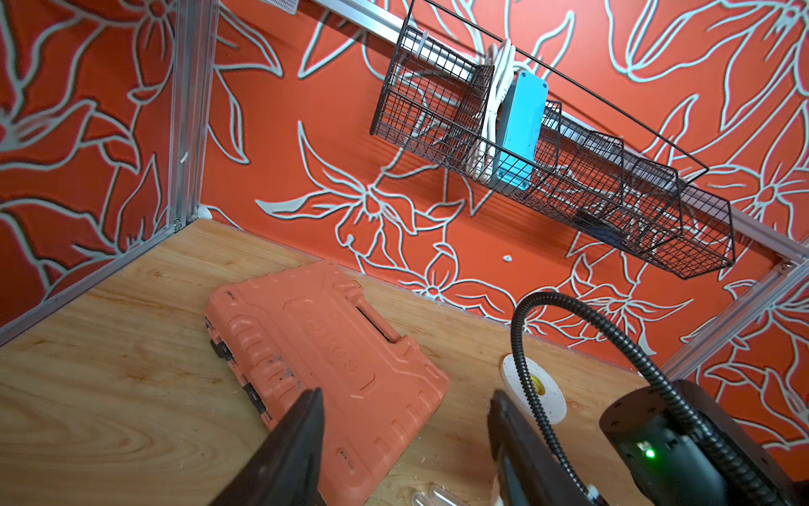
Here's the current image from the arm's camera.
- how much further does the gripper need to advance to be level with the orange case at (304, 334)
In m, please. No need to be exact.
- 0.19m
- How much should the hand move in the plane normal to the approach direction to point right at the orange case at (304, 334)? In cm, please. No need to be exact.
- left: 12cm, then down: 15cm
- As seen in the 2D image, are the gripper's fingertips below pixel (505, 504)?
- no
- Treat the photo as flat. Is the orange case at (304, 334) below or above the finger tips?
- above
